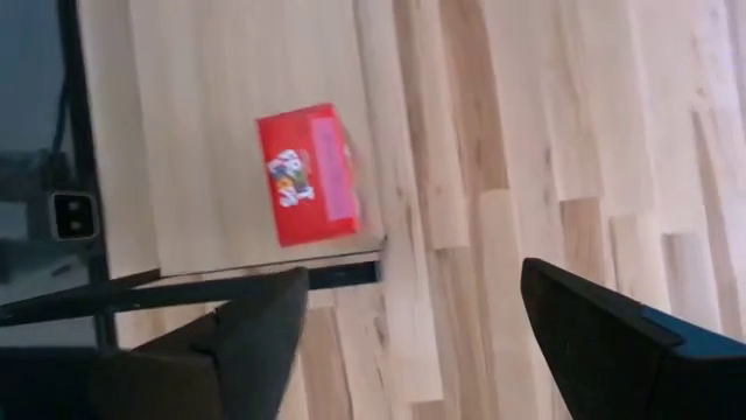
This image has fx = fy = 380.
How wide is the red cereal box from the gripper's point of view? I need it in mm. 45 mm.
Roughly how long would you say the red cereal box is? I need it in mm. 70 mm.
